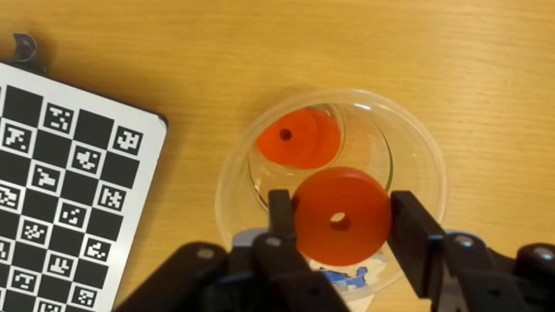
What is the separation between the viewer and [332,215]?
0.168m

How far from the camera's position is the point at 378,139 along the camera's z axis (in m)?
0.296

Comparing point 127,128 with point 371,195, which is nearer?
point 371,195

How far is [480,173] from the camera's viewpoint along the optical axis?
0.311 meters

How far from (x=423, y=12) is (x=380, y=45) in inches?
1.21

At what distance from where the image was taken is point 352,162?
0.978 ft

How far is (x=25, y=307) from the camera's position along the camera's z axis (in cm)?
30.4

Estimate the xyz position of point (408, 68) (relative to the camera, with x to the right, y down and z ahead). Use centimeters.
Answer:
(8.0, -5.4, 28.4)

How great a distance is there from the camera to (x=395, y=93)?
28.8 cm

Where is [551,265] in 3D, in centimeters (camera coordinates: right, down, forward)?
(6.8, 2.7, 11.5)

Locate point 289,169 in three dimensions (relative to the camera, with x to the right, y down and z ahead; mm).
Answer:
(7, 9, 291)

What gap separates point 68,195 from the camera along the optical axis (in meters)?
0.274

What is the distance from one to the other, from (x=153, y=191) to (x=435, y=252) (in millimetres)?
206

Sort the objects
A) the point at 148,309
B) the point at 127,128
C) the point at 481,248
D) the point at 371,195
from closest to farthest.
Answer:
the point at 148,309 < the point at 481,248 < the point at 371,195 < the point at 127,128

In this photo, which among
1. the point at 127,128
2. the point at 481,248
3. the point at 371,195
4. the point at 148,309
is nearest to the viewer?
the point at 148,309

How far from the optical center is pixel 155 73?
0.270 meters

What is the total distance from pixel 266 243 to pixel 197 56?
0.569ft

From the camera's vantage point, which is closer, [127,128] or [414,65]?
[127,128]

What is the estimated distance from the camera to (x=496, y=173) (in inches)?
12.29

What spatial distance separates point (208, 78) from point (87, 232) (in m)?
0.124

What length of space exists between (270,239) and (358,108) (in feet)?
0.585

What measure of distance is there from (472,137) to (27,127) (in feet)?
0.898

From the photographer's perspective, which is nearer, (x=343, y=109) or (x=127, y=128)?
(x=127, y=128)
